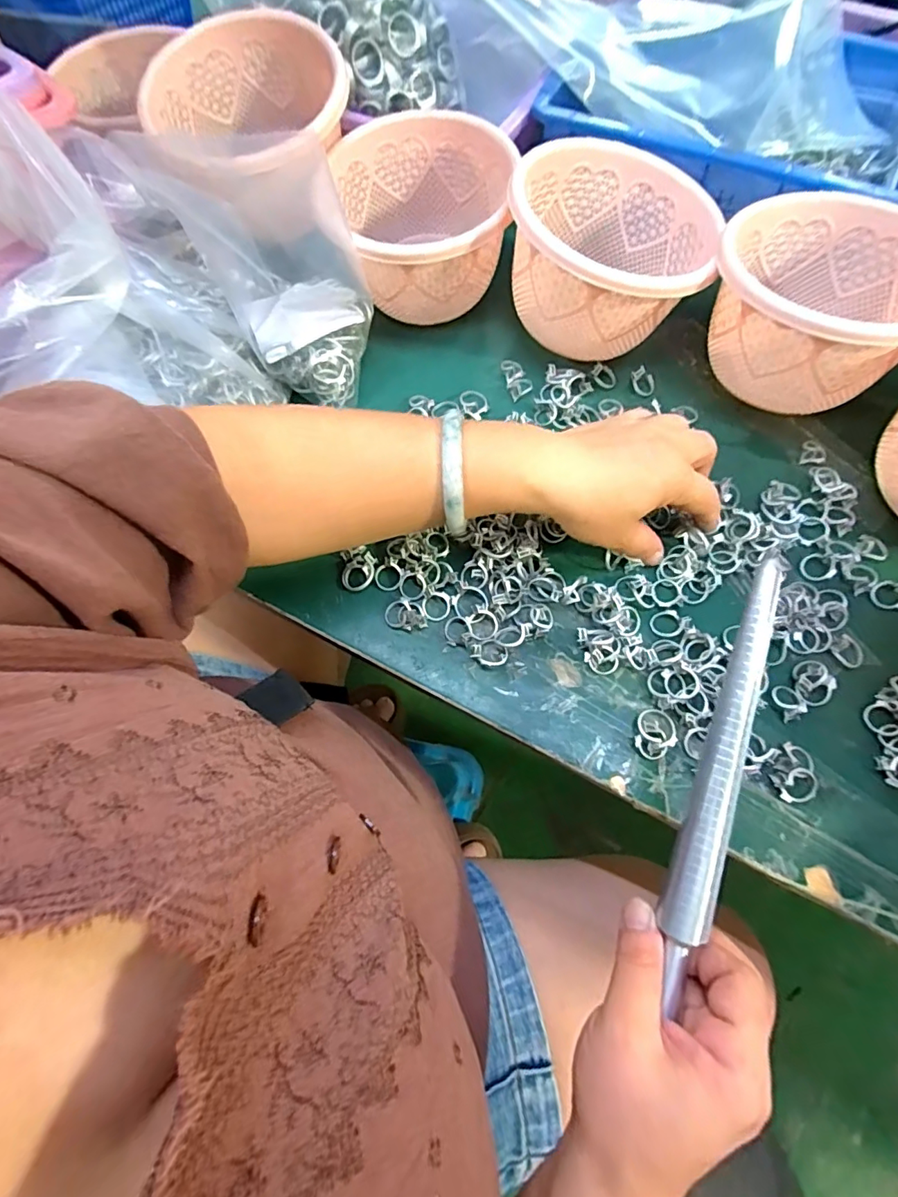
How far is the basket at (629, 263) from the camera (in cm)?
37.1
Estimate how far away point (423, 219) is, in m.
0.363
